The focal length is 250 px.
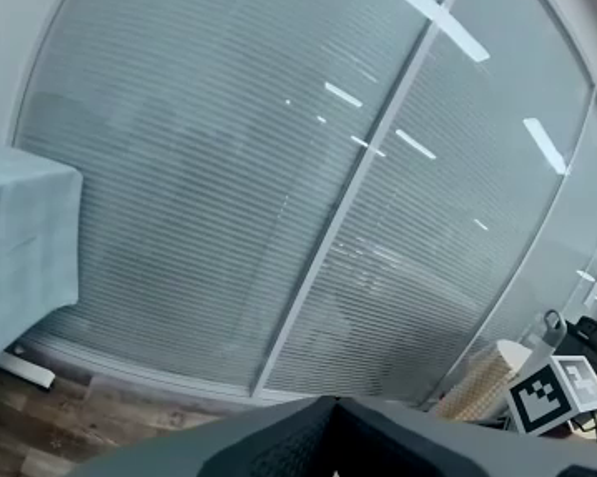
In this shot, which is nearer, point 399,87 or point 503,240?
point 399,87

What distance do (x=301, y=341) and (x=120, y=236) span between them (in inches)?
29.63

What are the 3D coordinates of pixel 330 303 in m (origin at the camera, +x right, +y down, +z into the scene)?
(0.118, 0.247, 0.934)

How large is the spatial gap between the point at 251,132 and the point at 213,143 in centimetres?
11.2

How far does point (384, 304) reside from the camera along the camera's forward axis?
38.79 inches

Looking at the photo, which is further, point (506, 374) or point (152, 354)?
point (152, 354)

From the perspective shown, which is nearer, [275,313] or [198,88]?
[198,88]

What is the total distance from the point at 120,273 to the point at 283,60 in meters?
0.82

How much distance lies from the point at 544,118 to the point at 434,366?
1433mm

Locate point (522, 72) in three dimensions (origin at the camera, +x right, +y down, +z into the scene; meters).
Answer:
(0.913, -0.759, 0.749)

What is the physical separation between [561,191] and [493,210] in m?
0.59

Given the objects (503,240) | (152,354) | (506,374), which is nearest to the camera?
(506,374)

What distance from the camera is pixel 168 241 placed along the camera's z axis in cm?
76.5

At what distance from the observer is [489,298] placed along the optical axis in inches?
43.28

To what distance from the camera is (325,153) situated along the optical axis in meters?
0.77

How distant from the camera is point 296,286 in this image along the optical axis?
2.879 ft

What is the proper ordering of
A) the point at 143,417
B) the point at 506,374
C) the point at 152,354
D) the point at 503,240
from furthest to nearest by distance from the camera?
the point at 503,240
the point at 152,354
the point at 143,417
the point at 506,374

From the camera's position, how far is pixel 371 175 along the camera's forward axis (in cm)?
81.0

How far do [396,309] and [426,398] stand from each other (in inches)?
32.97

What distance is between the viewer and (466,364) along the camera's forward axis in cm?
120.2

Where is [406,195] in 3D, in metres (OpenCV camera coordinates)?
(0.379, -0.162, 0.850)

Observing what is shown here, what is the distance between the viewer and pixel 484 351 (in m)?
0.89

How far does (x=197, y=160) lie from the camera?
71.4 cm
